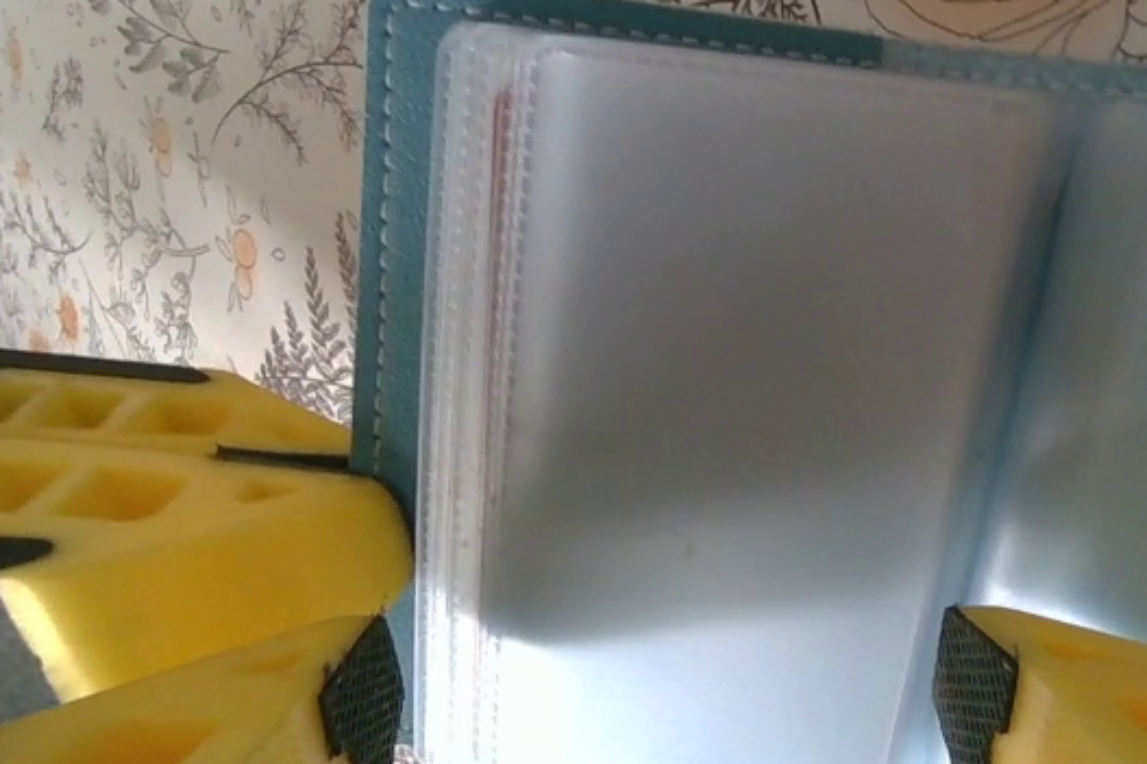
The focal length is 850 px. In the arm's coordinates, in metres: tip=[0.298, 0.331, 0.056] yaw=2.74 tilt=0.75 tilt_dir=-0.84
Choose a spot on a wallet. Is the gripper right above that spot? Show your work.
Wallet: at (780, 342)
Going straight down, the gripper lands at: (709, 624)
Error right in the picture ≈ 0.009 m
Error up in the picture ≈ 0.033 m
Picture right, in the arm's axes = (cos(yaw), sin(yaw)) = (cos(2.74), sin(2.74)) = (-0.920, 0.391)
Picture up, in the arm's axes = (-sin(yaw), cos(yaw)) = (-0.391, -0.920)
Move = error right * picture right + error up * picture up = 0.009 * (-0.920, 0.391) + 0.033 * (-0.391, -0.920) = (-0.021, -0.027) m
New position = tip + move = (0.298, 0.331) + (-0.021, -0.027) = (0.277, 0.304) m
Distance to move = sqrt((-0.021)^2 + (-0.027)^2) = 0.034 m
Lined up (within 0.02 m)? 0.034 >= 0.02, so no
